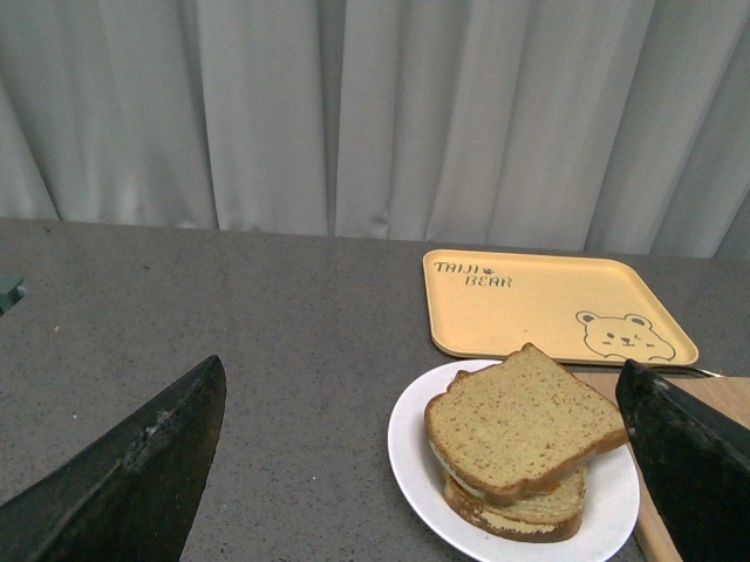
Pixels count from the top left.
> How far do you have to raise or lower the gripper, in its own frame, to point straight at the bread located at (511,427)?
Shift 207 mm down.
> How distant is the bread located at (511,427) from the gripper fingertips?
Around 289 mm to the bread located at (511,427).
